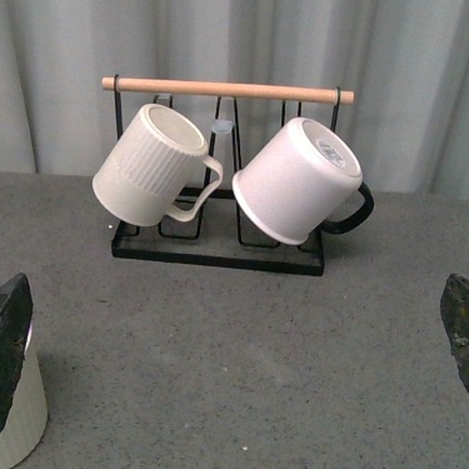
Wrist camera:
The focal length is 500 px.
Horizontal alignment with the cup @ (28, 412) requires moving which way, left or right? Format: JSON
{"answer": "left"}
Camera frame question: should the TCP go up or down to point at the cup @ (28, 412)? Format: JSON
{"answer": "down"}
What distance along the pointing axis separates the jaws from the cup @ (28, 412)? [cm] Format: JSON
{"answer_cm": 13.3}
